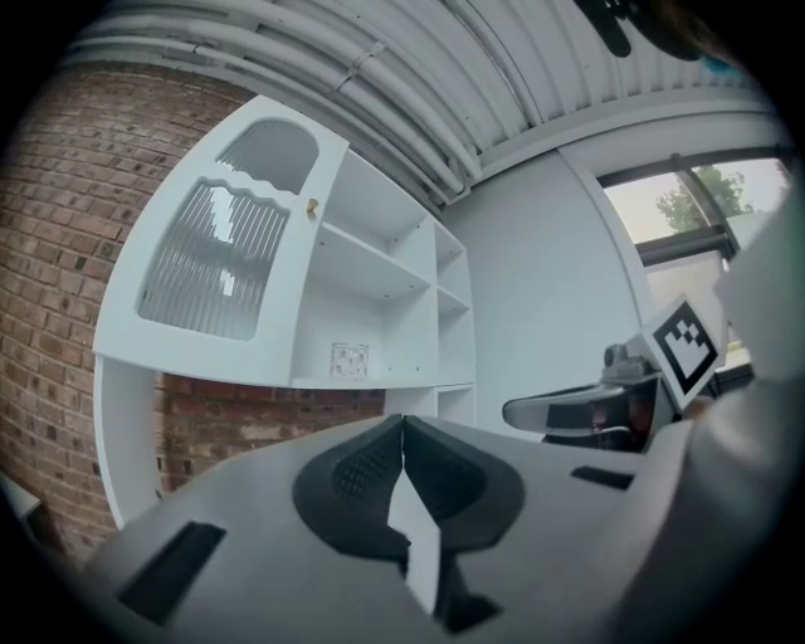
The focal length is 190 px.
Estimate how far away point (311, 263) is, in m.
0.500
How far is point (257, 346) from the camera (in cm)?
23.7
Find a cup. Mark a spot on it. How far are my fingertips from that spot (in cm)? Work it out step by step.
Where the fingertips would meet: pixel (415, 409), depth ≈ 11.0 cm
Cup: pixel (349, 360), depth ≈ 61.5 cm
Ahead = object depth - fingertip depth = 61.5 - 11.0 = 50.5 cm
Right of the fingertips ≈ -18.7 cm
Down from the fingertips ≈ 7.5 cm
Straight-line distance = sqrt(ahead^2 + right^2 + down^2) = sqrt(50.5^2 + (-18.7)^2 + 7.5^2) = 54.4 cm
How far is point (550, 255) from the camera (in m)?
0.898
